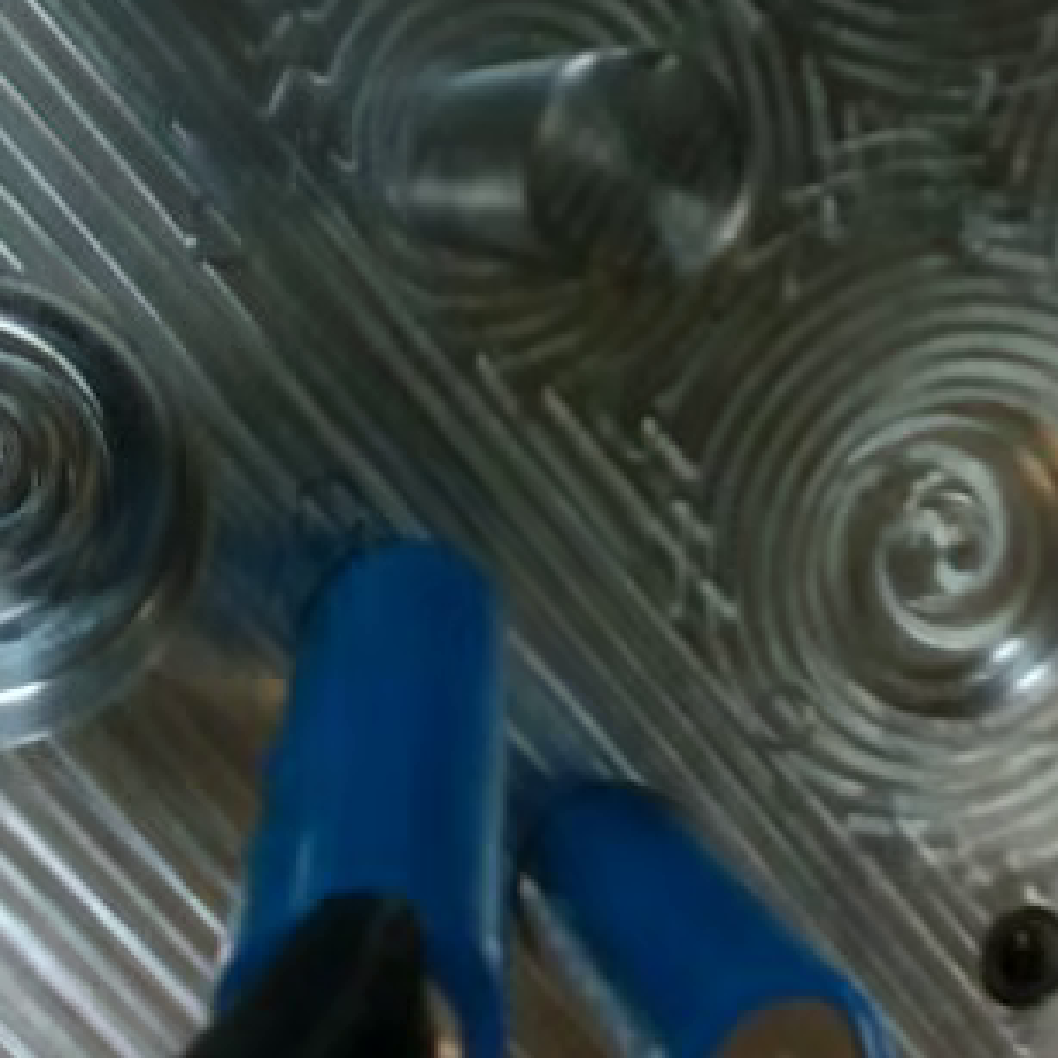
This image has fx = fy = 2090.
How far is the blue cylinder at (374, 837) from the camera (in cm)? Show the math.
True size ≈ 1.8 cm
Edge pixels: (256, 837), (501, 837)
Size in the image = 501 - 256 = 245 px
Depth = focal length × true size / size in the image = 2090 × 1.8 / 245 = 15.4 cm
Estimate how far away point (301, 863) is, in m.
0.144
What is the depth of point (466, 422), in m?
0.185
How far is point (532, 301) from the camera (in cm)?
18.6
